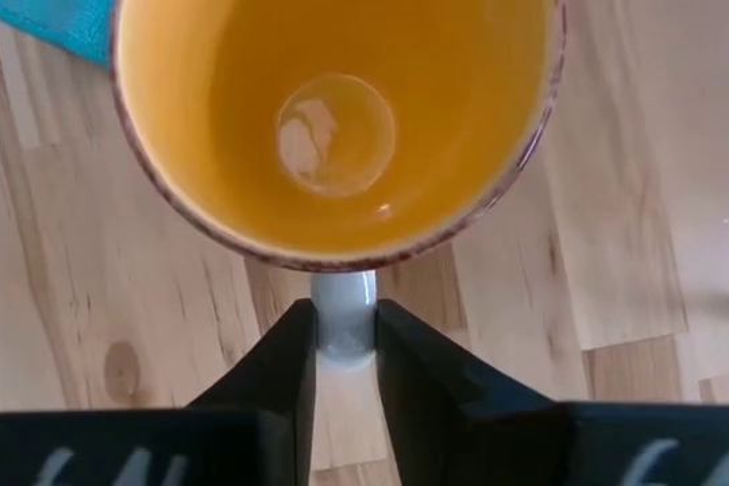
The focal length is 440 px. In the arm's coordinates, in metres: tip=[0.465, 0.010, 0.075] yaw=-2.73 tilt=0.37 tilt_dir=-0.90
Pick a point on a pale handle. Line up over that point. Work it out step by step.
Pale handle: pixel (343, 313)
Spot straight below the gripper: (350, 317)
Gap right in the picture ≈ -0.002 m
Gap up in the picture ≈ 0.003 m
Picture right, in the arm's axes = (cos(yaw), sin(yaw)) = (cos(-2.73), sin(-2.73)) = (-0.916, -0.400)
Picture up, in the arm's axes = (-sin(yaw), cos(yaw)) = (0.400, -0.916)
Move = gap right × picture right + gap up × picture up = -0.002 × (-0.916, -0.400) + 0.003 × (0.400, -0.916) = (0.003, -0.002) m
Goal = tip + move = (0.465, 0.010) + (0.003, -0.002) = (0.468, 0.008) m
Distance to move = √(0.003² + (-0.002)²) = 0.004 m
Lined up already (within 0.02 m)? 0.004 < 0.02, so yes
